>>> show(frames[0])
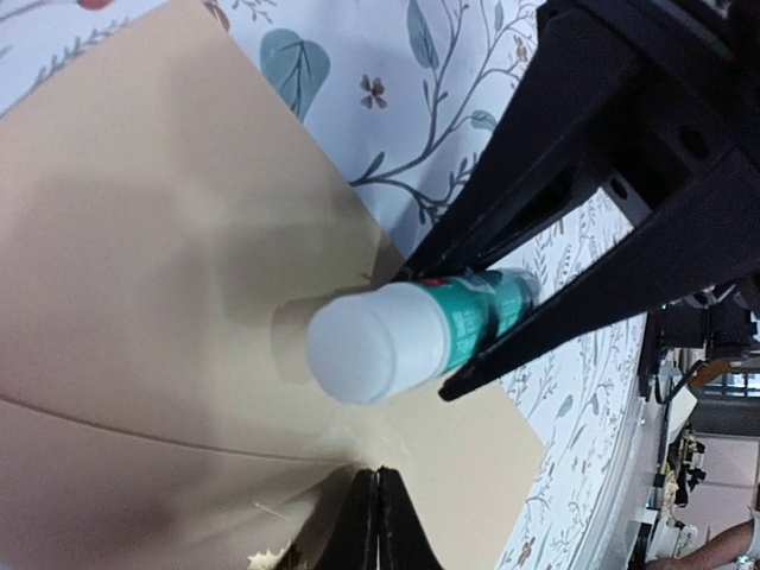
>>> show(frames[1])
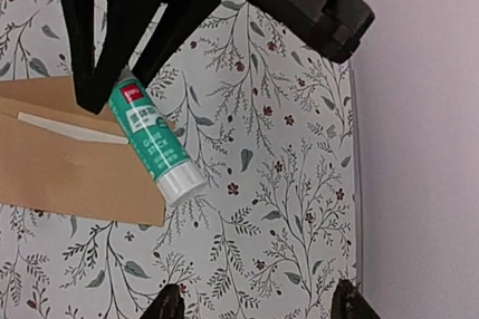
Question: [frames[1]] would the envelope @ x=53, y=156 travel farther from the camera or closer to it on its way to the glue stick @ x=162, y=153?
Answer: Closer.

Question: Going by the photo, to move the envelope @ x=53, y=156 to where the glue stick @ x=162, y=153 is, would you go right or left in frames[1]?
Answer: Right.

